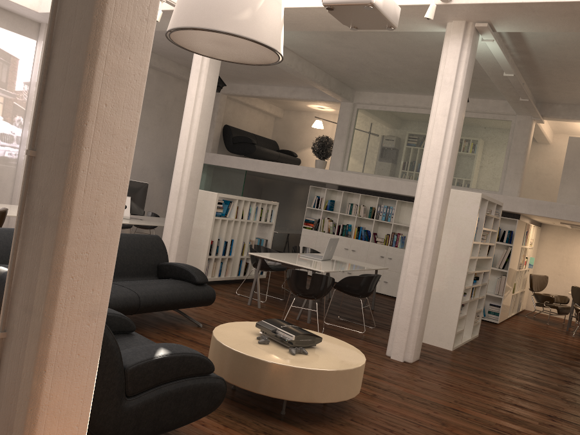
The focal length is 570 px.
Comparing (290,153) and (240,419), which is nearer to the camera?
(240,419)

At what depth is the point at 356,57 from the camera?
12.4 meters

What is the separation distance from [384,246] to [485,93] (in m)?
4.48

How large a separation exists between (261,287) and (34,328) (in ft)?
32.3

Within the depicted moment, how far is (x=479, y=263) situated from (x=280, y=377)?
7.38m

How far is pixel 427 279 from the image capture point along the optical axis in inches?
328

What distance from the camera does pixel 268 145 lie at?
2079cm

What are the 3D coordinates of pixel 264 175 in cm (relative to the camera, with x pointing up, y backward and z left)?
(137, -1870, 82)

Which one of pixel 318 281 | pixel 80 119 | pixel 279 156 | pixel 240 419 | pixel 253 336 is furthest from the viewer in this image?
pixel 279 156

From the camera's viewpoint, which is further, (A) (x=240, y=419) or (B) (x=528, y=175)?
(B) (x=528, y=175)

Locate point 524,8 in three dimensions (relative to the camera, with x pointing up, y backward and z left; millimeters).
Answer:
(2692, -7373, -3032)

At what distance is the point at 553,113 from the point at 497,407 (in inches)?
348

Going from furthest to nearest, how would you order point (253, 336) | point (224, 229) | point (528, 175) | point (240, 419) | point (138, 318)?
1. point (528, 175)
2. point (224, 229)
3. point (138, 318)
4. point (253, 336)
5. point (240, 419)

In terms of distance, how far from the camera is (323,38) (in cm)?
1145

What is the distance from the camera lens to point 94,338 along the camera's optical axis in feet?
10.1

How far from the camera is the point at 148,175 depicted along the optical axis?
16835 mm

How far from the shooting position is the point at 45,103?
291cm

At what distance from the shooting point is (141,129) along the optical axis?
16.3m

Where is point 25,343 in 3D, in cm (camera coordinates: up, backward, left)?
(-64, -287, 133)

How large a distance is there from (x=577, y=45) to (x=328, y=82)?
650 centimetres

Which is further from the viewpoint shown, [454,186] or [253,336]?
[454,186]

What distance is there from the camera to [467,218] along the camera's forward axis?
381 inches

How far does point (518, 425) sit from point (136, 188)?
9.31 metres
